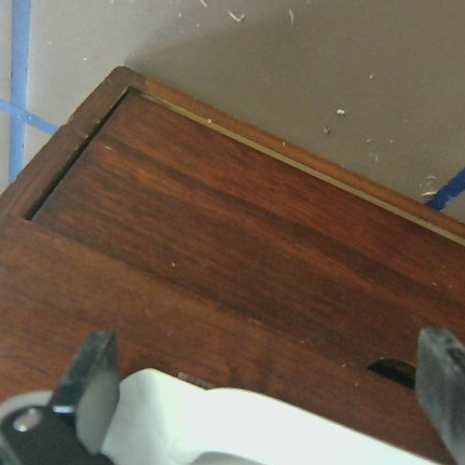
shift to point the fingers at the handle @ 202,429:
left 2 centimetres, down 2 centimetres
